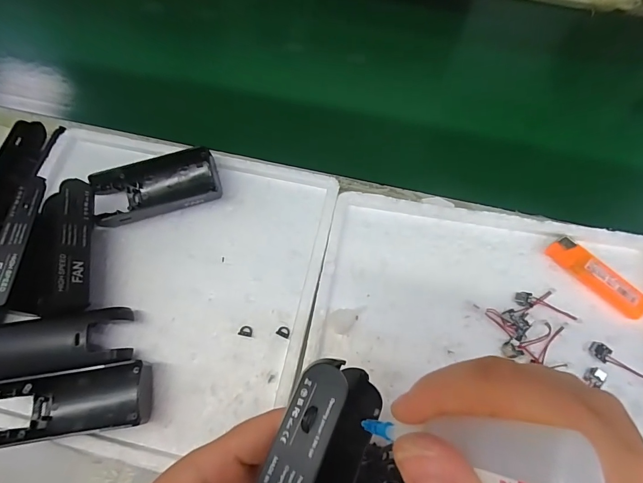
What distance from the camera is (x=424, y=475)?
0.100 metres

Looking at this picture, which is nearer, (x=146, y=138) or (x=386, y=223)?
(x=386, y=223)

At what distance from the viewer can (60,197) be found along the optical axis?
0.294 m

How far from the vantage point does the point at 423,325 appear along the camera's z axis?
290 millimetres

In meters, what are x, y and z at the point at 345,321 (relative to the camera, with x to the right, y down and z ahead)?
(0.019, 0.064, 0.291)

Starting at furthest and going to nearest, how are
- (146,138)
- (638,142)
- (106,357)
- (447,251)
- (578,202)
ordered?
(578,202)
(638,142)
(146,138)
(447,251)
(106,357)

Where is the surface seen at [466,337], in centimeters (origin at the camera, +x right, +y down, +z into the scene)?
(11.6, 7.6, 28.5)

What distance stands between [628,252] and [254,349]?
0.316 m

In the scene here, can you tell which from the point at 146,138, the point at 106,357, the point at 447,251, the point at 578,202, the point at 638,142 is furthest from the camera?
the point at 578,202

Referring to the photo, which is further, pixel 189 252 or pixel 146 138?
pixel 146 138

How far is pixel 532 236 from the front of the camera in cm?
30.7

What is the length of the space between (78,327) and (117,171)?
5.39 inches

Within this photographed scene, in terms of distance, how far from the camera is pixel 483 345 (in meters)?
0.281

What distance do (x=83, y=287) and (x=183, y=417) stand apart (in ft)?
0.409

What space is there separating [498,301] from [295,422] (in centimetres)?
21.2

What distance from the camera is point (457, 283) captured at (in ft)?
0.980

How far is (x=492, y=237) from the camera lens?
30.8cm

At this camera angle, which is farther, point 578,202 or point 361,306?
point 578,202

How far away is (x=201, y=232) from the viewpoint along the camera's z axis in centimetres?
32.4

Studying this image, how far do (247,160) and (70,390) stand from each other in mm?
230

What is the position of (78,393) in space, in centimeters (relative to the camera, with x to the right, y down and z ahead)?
(-18.1, 11.3, 27.3)

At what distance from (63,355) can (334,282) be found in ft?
0.665

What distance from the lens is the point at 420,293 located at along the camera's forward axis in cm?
29.9
